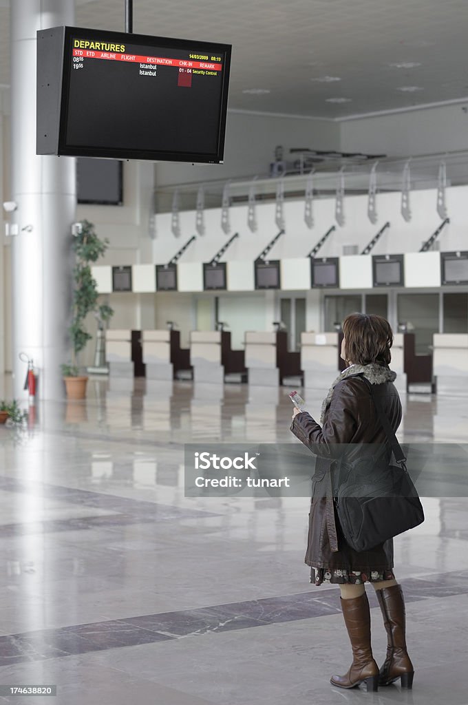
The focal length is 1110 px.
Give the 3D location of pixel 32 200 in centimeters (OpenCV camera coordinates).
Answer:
(-292, -221, 1605)

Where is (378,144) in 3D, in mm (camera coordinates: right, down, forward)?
(3620, -5227, 27797)

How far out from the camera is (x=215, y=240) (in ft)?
83.9

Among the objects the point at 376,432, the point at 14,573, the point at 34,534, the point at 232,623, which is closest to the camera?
the point at 376,432

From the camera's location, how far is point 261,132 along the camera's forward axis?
2845cm

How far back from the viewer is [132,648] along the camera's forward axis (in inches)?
169

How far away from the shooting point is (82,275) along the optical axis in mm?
16562

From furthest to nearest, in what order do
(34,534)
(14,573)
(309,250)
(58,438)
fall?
1. (309,250)
2. (58,438)
3. (34,534)
4. (14,573)

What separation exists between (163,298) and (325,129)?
6.14 m

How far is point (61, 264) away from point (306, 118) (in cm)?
1395

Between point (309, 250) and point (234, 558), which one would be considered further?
point (309, 250)

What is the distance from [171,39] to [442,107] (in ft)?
61.1

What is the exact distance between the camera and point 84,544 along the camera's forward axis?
6484 mm

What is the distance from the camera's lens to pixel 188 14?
18578 mm

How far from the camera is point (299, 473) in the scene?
9750 mm

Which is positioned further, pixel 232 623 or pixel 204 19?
pixel 204 19

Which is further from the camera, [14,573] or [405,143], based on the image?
[405,143]

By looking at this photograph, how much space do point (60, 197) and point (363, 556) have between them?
13147 millimetres

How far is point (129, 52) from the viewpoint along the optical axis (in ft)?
29.0

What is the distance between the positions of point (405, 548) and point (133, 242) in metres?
22.3

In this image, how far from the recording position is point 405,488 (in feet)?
12.2

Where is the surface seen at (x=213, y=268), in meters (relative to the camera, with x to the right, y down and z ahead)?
(-0.45, -1.81, 23.91)

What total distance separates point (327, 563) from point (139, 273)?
2216 cm
